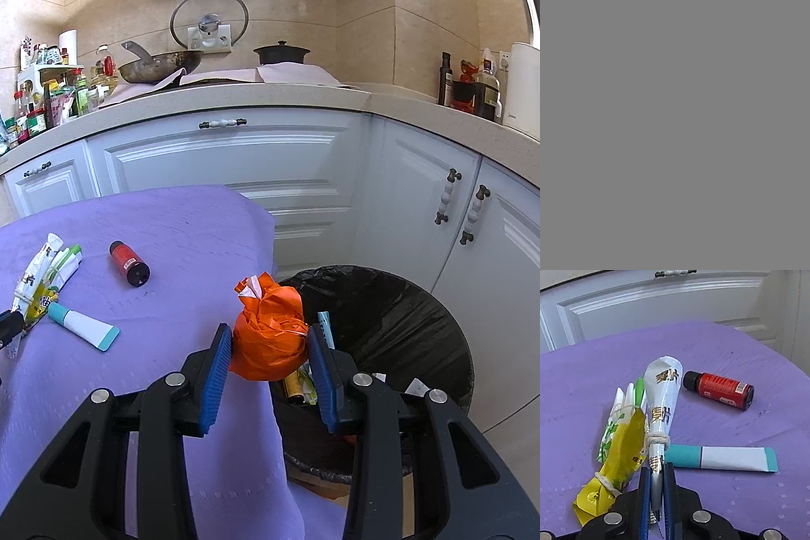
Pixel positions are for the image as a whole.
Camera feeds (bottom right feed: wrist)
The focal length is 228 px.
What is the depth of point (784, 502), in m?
0.13
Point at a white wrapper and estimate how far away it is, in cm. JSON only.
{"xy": [662, 405], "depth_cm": 13.3}
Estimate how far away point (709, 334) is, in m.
0.34
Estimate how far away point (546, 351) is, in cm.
60.6
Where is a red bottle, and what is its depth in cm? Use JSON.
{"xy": [721, 390], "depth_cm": 20.3}
